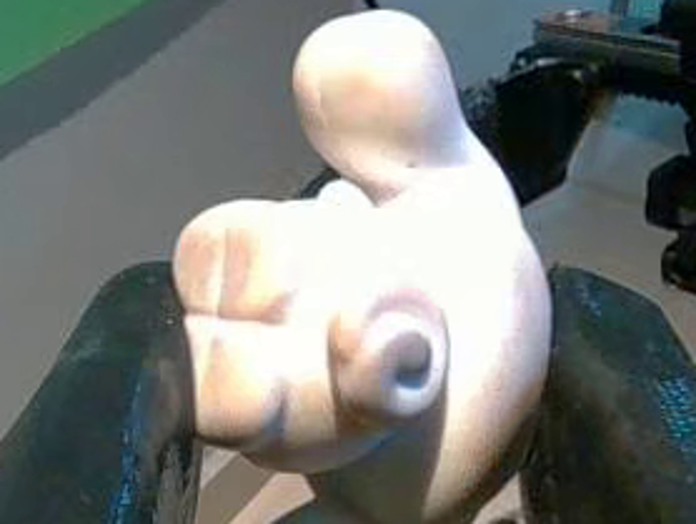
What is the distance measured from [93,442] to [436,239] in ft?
0.114

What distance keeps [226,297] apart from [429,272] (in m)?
0.018

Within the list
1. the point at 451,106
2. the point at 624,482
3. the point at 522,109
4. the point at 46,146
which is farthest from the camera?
the point at 46,146

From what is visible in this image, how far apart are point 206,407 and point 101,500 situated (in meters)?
0.021

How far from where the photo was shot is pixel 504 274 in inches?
3.56

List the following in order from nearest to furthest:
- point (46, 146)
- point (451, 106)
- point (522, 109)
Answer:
point (451, 106)
point (522, 109)
point (46, 146)

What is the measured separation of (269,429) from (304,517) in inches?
0.62

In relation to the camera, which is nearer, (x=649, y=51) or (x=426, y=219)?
(x=426, y=219)

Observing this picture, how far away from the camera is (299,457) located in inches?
3.43

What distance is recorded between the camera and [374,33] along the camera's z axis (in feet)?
0.301

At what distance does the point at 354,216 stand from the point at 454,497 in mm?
26

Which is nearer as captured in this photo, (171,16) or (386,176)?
(386,176)

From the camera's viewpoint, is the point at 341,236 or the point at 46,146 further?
the point at 46,146

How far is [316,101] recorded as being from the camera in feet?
0.307

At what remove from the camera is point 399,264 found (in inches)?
3.49

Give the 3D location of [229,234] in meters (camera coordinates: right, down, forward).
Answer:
(-0.011, -0.003, 0.094)

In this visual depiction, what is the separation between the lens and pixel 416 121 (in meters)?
0.091

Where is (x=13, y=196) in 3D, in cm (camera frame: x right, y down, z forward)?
(-23.1, -4.5, 69.3)

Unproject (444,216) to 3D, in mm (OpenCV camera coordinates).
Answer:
(8, -4, 91)

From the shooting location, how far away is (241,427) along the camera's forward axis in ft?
0.279

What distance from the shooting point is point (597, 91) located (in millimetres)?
178

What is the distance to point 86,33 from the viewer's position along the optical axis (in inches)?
26.62
